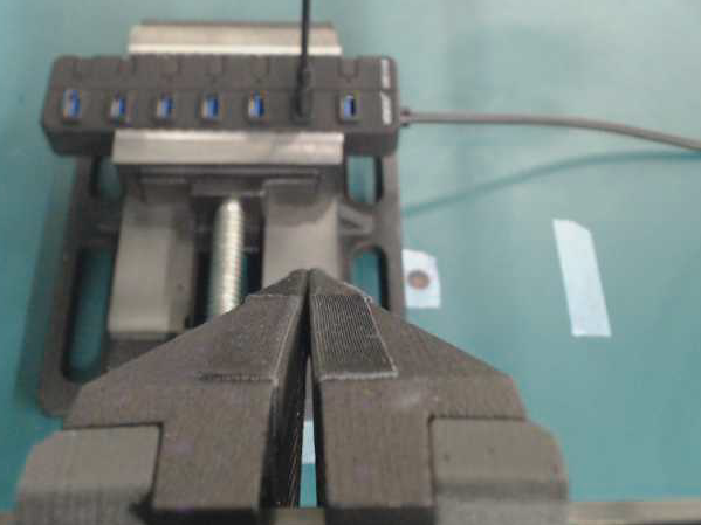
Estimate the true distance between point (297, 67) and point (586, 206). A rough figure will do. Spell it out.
Six inches.
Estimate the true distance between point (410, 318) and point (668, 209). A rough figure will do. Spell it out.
Six inches.
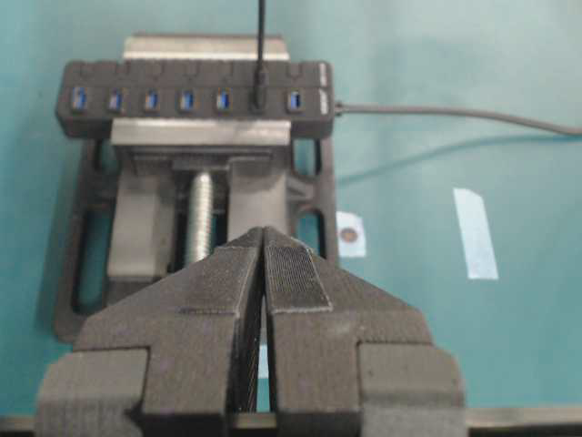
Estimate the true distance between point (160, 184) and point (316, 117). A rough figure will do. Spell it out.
Four inches.
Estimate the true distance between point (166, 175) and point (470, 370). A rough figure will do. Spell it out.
Eight inches.
